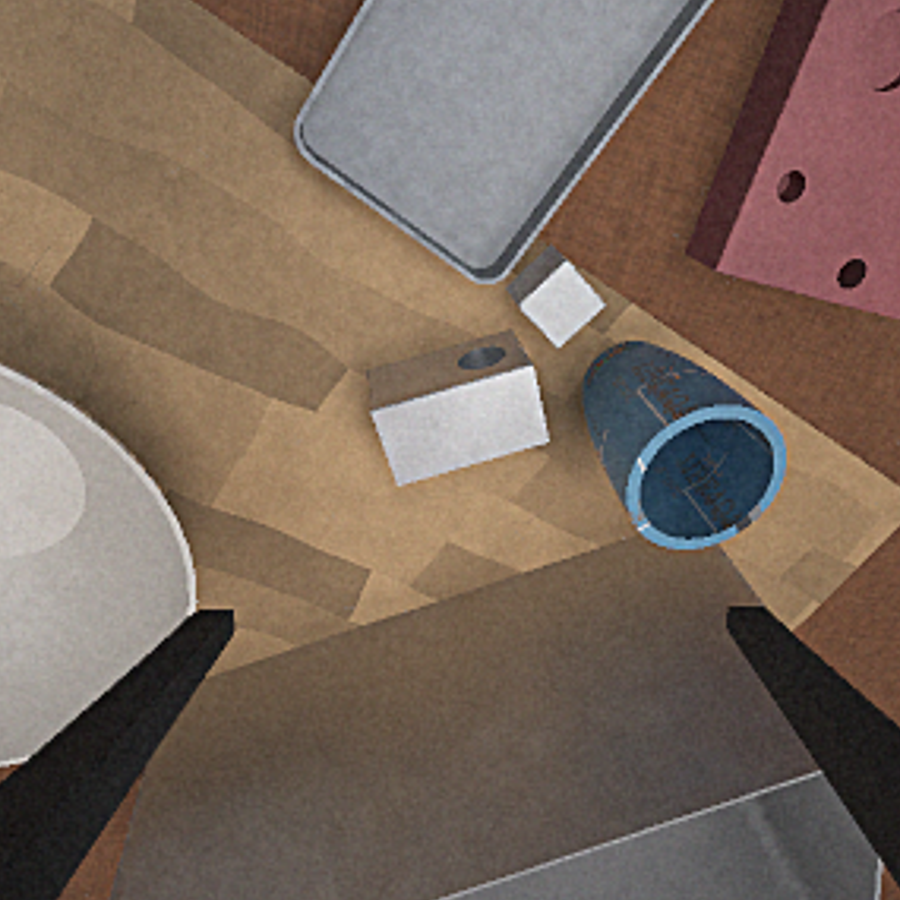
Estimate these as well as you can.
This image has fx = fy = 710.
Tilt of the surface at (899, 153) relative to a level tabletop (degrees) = 0°
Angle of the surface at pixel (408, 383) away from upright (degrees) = 1°
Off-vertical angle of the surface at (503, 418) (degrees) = 90°
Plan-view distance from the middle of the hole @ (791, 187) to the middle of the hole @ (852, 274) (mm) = 48 mm
